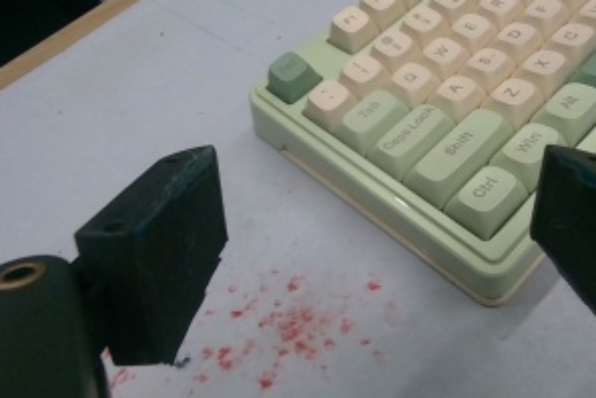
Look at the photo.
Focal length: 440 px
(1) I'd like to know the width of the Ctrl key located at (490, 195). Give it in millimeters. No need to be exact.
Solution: 22
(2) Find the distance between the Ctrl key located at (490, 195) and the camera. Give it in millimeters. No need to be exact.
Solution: 138
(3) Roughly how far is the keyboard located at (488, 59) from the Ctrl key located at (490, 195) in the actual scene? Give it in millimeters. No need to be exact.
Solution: 65
